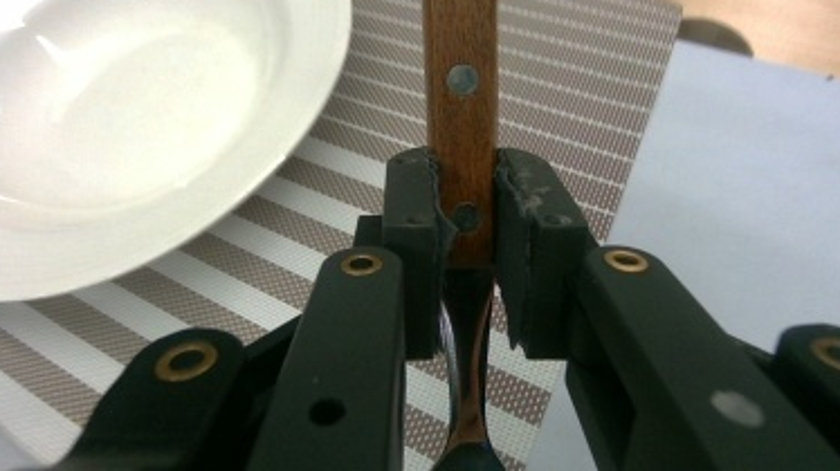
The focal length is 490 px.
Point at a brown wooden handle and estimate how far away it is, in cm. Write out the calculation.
Position in the image: (466, 25)
Edge pixels: (427, 100), (495, 99)
Size in the image = √((495 − 427)² + (100 − 99)²) = 68 px
True size ≈ 1.2 cm
Depth = focal length × true size / size in the image = 490 × 1.2 / 68 = 8.6 cm
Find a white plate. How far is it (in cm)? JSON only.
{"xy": [149, 43], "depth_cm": 25.1}
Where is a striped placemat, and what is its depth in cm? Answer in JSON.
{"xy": [43, 353], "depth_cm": 18.5}
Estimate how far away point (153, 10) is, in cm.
25.4
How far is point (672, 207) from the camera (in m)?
0.182
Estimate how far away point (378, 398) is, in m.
0.049
